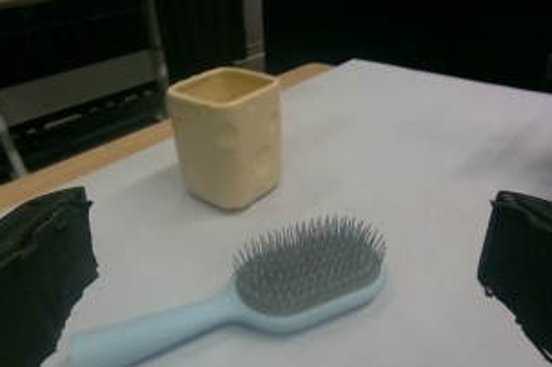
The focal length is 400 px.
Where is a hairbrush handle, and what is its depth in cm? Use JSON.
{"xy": [113, 347], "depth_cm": 24.1}
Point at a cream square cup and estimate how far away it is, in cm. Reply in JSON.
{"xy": [244, 111], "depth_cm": 32.7}
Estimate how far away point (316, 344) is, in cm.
25.8
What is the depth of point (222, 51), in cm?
245.5
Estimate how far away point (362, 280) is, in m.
0.27
